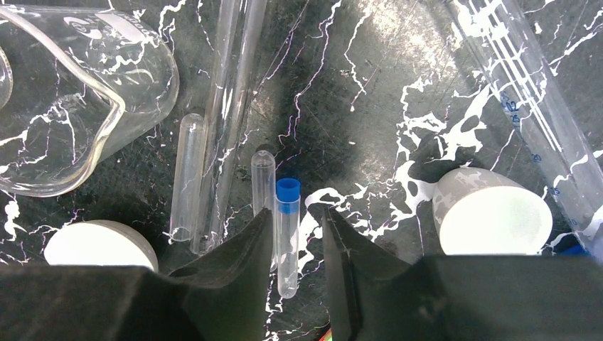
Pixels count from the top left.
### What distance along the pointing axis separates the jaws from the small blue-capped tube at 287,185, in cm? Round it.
~2 cm

